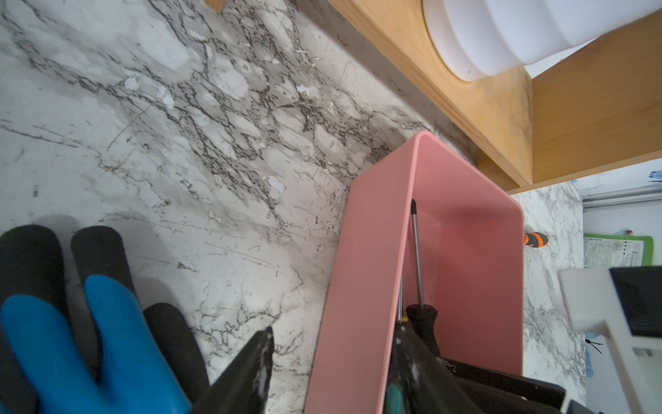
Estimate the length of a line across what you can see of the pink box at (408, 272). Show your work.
Real span ≈ 16.9 cm
Edge pixels: (332, 272), (522, 273)
Apparent span = √((522 − 332)² + (273 − 272)²) = 190 px
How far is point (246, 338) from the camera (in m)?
0.16
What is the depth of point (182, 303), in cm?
14.7
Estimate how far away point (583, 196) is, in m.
0.65
